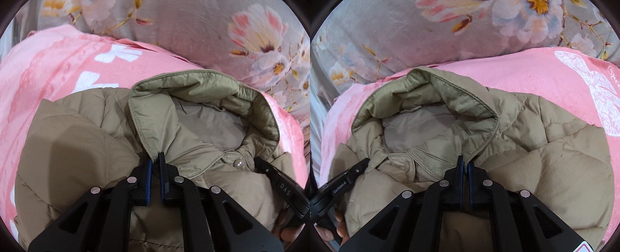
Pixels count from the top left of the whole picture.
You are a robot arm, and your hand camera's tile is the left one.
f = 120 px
<question>Which one is farther, camera-wise: pixel (x=113, y=42) or pixel (x=165, y=189)? Answer in a sentence.</question>
<answer>Of pixel (x=113, y=42) and pixel (x=165, y=189), the one with the larger depth is pixel (x=113, y=42).</answer>
<question>Which has the larger distance to the camera, pixel (x=151, y=71) or pixel (x=61, y=89)? Answer in a sentence.</question>
<answer>Out of pixel (x=151, y=71) and pixel (x=61, y=89), the one further from the camera is pixel (x=151, y=71).</answer>
<question>Measure the straight-line distance from pixel (x=128, y=117) to pixel (x=81, y=56). Answer in a sentence.</question>
<answer>The distance separating pixel (x=128, y=117) and pixel (x=81, y=56) is roughly 19.8 cm.</answer>
<question>What's the camera's distance to pixel (x=81, y=56)? Answer in a sentence.</question>
<answer>Pixel (x=81, y=56) has a depth from the camera of 18.6 cm.</answer>
